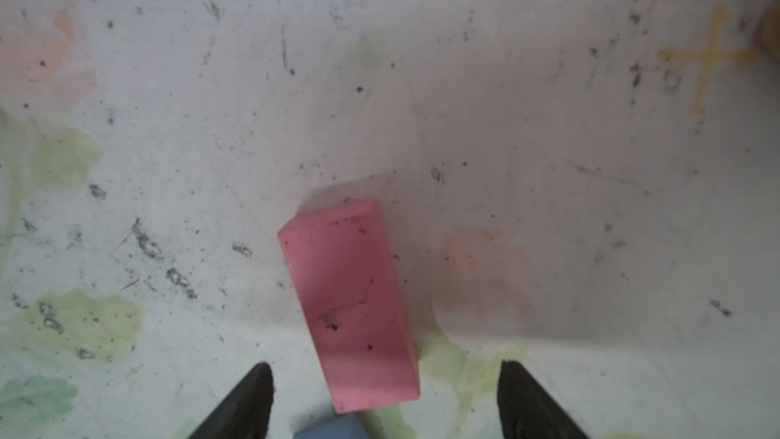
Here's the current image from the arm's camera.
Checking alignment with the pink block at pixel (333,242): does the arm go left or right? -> left
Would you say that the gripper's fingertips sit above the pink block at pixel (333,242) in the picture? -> no
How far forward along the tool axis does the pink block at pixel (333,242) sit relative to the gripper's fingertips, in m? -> 0.015
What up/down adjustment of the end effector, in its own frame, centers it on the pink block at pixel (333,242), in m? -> 0.035 up
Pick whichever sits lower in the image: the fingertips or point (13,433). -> point (13,433)
